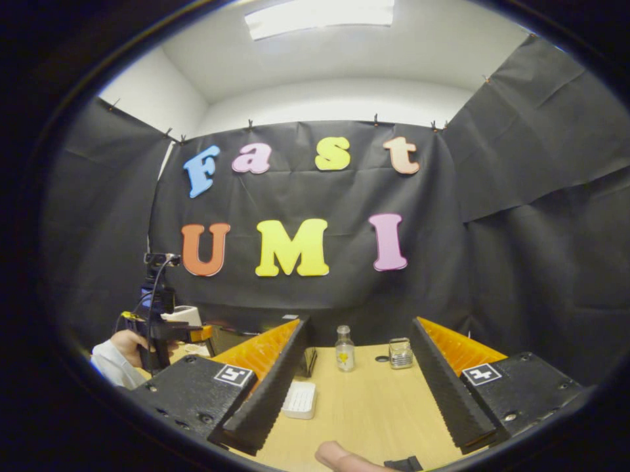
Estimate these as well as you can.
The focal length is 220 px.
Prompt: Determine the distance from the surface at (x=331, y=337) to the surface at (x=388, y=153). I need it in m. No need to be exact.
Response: 1.15 metres.

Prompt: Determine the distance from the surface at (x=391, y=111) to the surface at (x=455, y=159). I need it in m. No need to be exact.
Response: 0.90 metres.

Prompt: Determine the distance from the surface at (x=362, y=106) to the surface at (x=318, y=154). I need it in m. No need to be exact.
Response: 0.92 metres.

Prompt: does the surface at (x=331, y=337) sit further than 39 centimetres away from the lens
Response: Yep.

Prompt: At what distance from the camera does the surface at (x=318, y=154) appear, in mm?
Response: 1081 millimetres.

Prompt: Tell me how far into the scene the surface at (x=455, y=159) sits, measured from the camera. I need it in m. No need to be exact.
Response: 0.94 metres.

